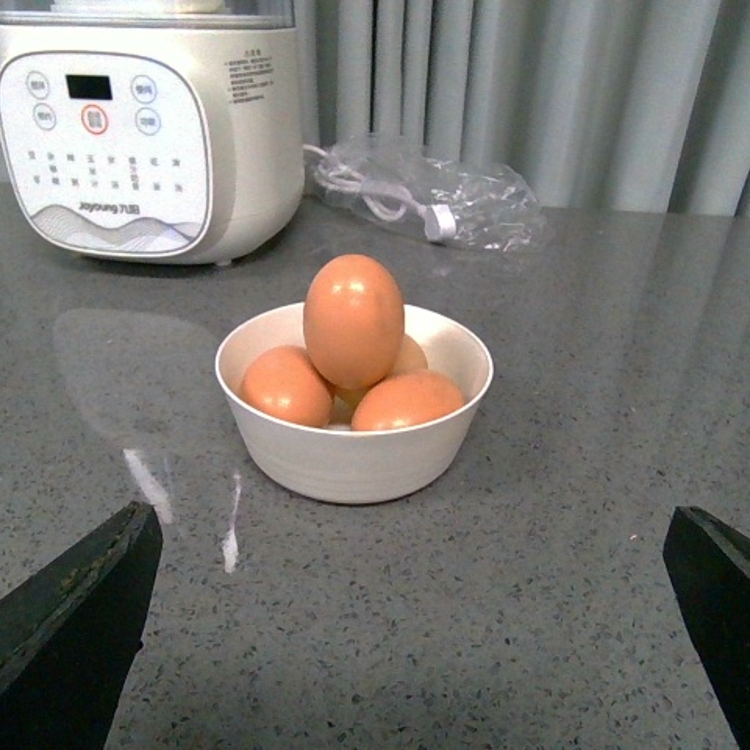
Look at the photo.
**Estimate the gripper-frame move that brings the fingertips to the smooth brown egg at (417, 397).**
Right 1.8 centimetres; down 6.1 centimetres; forward 13.8 centimetres

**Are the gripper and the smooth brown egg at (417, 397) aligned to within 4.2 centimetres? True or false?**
False

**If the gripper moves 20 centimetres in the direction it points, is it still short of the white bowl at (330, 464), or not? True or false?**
False

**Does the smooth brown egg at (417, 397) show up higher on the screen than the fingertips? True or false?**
True

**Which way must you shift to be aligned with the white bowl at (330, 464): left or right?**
Left

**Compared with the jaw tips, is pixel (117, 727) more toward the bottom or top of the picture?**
Bottom

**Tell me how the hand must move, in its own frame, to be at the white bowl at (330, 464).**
Left 1.6 centimetres; down 7.4 centimetres; forward 11.1 centimetres

